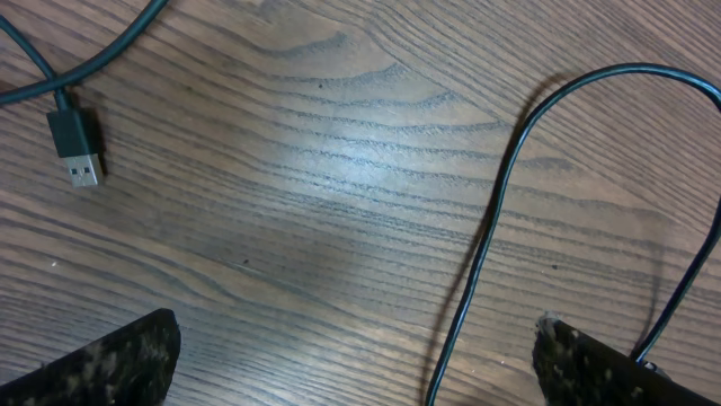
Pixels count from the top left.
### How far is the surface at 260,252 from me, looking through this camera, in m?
0.173 m

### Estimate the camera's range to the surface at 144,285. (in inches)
6.4 in

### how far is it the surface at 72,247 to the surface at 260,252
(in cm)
7.7 cm

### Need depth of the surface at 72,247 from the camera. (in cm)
15.4 cm

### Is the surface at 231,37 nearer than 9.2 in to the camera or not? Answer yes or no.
yes

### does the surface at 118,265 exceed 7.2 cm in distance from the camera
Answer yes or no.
yes

